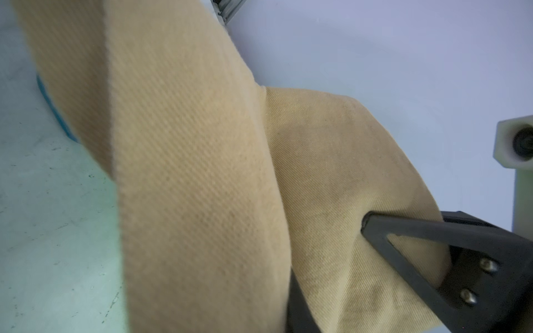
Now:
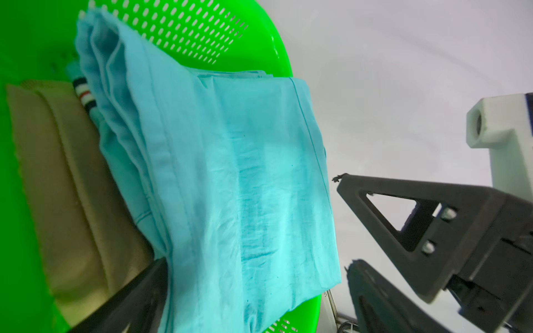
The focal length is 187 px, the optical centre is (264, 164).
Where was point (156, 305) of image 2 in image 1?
on the gripper
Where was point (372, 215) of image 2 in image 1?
moved
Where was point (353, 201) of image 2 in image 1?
moved
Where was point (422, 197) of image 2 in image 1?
moved
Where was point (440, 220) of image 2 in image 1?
moved
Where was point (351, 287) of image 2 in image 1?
moved
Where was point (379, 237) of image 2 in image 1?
moved
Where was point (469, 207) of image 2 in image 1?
moved
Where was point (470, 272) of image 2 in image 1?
moved
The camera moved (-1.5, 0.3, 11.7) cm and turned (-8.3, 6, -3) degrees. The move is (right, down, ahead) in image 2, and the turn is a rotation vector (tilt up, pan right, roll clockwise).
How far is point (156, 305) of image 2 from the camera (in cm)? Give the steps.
Same point in image 1: it moves with the camera, so can't triangulate
Estimated depth ≈ 8.3 cm
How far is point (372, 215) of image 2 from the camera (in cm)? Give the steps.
Same point in image 1: it moved, so can't triangulate
Estimated depth ≈ 15.6 cm
